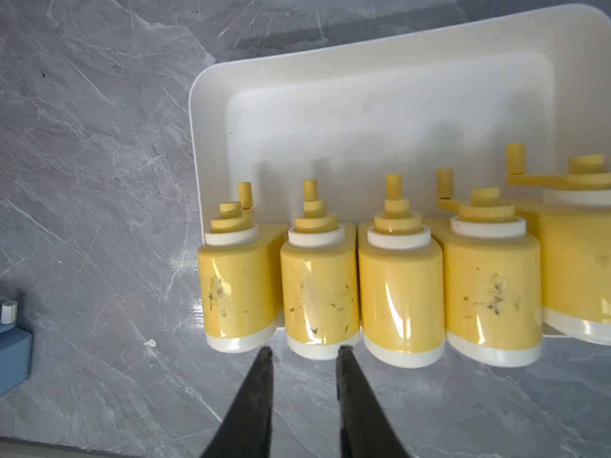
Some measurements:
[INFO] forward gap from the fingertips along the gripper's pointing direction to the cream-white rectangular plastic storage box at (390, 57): 16 cm.
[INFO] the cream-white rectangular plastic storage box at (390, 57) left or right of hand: Right.
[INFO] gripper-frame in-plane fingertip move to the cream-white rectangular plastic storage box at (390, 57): Right 6 cm, up 8 cm.
